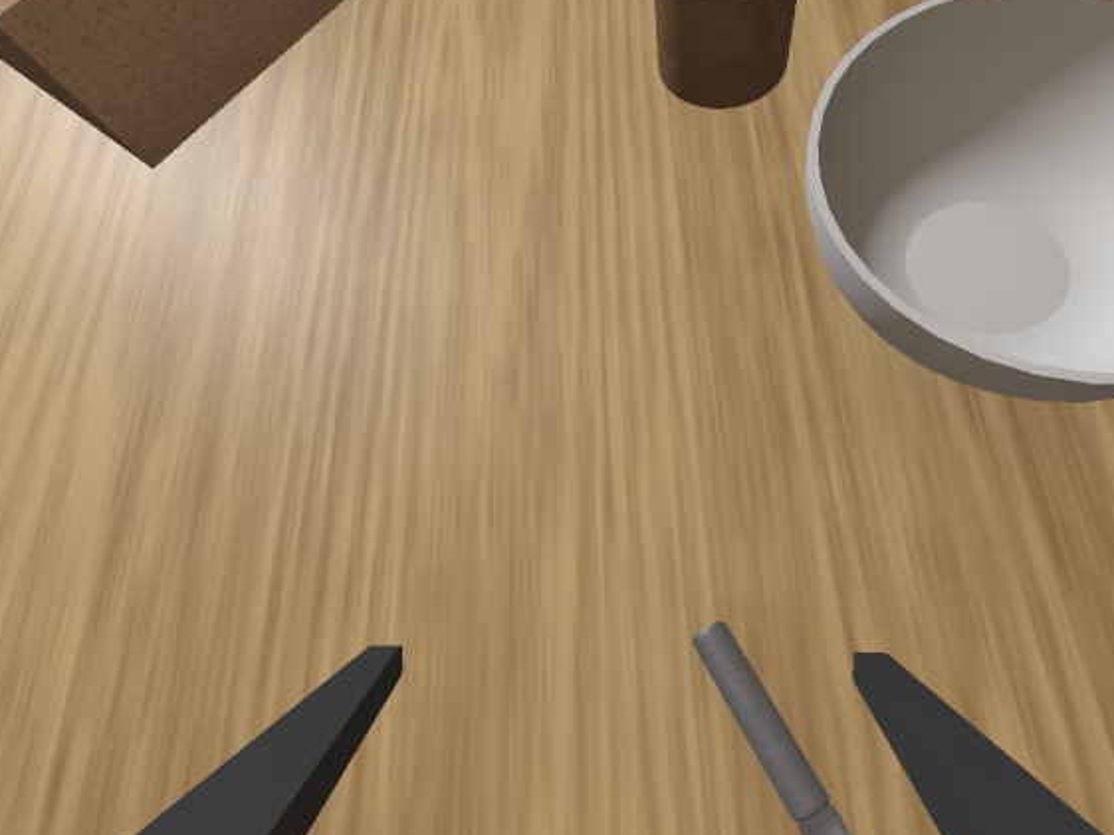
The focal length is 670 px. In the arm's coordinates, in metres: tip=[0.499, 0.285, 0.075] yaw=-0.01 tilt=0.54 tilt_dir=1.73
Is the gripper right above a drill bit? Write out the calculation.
Drill bit: at (778, 750)
Spot straight below the gripper: (641, 663)
Error right in the image ≈ 0.038 m
Error up in the image ≈ -0.022 m
Image right, in the arm's axes = (cos(yaw), sin(yaw)) = (cos(-0.01), sin(-0.01)) = (1.000, -0.010)
Image up, in the arm's axes = (-sin(yaw), cos(yaw)) = (0.010, 1.000)
Move = error right · image right + error up · image up = 0.038 · (1.000, -0.010) + (-0.022) · (0.010, 1.000) = (0.038, -0.022) m
New position = tip + move = (0.499, 0.285) + (0.038, -0.022) = (0.537, 0.263) m
Distance to move = √(0.038² + (-0.022)²) = 0.044 m
Lined up (within 0.02 m)? 0.044 ≥ 0.02, so no
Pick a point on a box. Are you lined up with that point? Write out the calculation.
Box: at (161, 14)
Spot straight below the gripper: (641, 663)
Error right in the image ≈ -0.195 m
Error up in the image ≈ 0.245 m
Image right, in the arm's axes = (cos(yaw), sin(yaw)) = (cos(-0.01), sin(-0.01)) = (1.000, -0.010)
Image up, in the arm's axes = (-sin(yaw), cos(yaw)) = (0.010, 1.000)
Move = error right · image right + error up · image up = -0.195 · (1.000, -0.010) + 0.245 · (0.010, 1.000) = (-0.193, 0.247) m
New position = tip + move = (0.499, 0.285) + (-0.193, 0.247) = (0.306, 0.532) m
Distance to move = √((-0.193)² + 0.247²) = 0.313 m
Lined up (within 0.02 m)? 0.313 ≥ 0.02, so no
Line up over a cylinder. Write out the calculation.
Cylinder: at (724, 8)
Spot straight below the gripper: (641, 663)
Error right in the image ≈ 0.033 m
Error up in the image ≈ 0.219 m
Image right, in the arm's axes = (cos(yaw), sin(yaw)) = (cos(-0.01), sin(-0.01)) = (1.000, -0.010)
Image up, in the arm's axes = (-sin(yaw), cos(yaw)) = (0.010, 1.000)
Move = error right · image right + error up · image up = 0.033 · (1.000, -0.010) + 0.219 · (0.010, 1.000) = (0.035, 0.219) m
New position = tip + move = (0.499, 0.285) + (0.035, 0.219) = (0.534, 0.504) m
Distance to move = √(0.035² + 0.219²) = 0.222 m
Lined up before moving (within 0.02 m)? 0.222 ≥ 0.02, so no
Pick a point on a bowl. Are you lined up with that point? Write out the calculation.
Bowl: at (1045, 189)
Spot straight below the gripper: (641, 663)
Error right in the image ≈ 0.148 m
Error up in the image ≈ 0.163 m
Image right, in the arm's axes = (cos(yaw), sin(yaw)) = (cos(-0.01), sin(-0.01)) = (1.000, -0.010)
Image up, in the arm's axes = (-sin(yaw), cos(yaw)) = (0.010, 1.000)
Move = error right · image right + error up · image up = 0.148 · (1.000, -0.010) + 0.163 · (0.010, 1.000) = (0.150, 0.162) m
New position = tip + move = (0.499, 0.285) + (0.150, 0.162) = (0.649, 0.447) m
Distance to move = √(0.150² + 0.162²) = 0.221 m
Lined up (within 0.02 m)? 0.221 ≥ 0.02, so no
